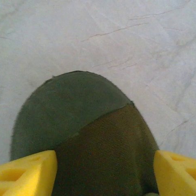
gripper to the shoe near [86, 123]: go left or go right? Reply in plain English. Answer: Left, I think.
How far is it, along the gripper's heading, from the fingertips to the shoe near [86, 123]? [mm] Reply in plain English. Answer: About 10 millimetres, forward only.
